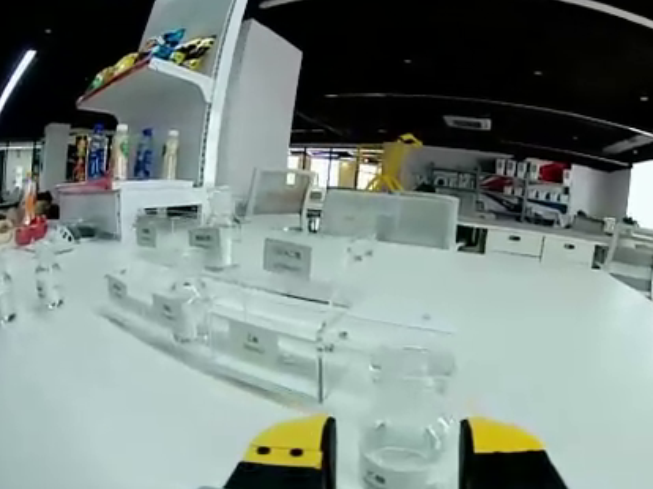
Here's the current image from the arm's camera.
<question>What depth would a depth sensor at the camera report for the spot at pixel 295,469?</question>
<answer>roughly 2.9 inches</answer>
<question>Tell which is farther away: the spot at pixel 486,251 or the spot at pixel 557,455.</question>
<answer>the spot at pixel 486,251</answer>
<question>Check whether the spot at pixel 283,369 lies at a greater depth than the spot at pixel 611,185. Yes or no?</question>
<answer>no</answer>
<question>Camera distance of the spot at pixel 369,483?</question>
<answer>roughly 5.2 inches</answer>
<question>Determine the distance from the spot at pixel 481,190 to the spot at pixel 283,369.</question>
<answer>roughly 213.1 inches</answer>
<question>What distance is the spot at pixel 481,190 from the camera at?</question>
<answer>roughly 194.1 inches</answer>
